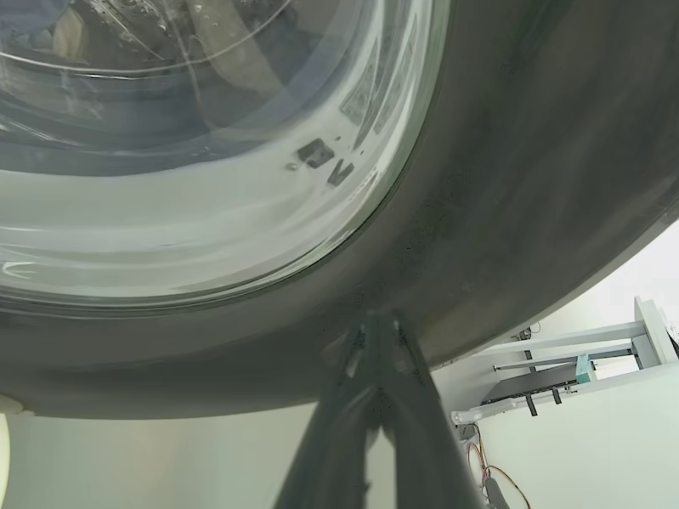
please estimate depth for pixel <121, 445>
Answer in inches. 22 in
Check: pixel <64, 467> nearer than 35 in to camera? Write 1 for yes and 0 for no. 1
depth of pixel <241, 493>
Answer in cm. 66 cm
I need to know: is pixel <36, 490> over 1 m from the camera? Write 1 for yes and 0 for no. 0
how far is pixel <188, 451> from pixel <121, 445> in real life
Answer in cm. 10 cm
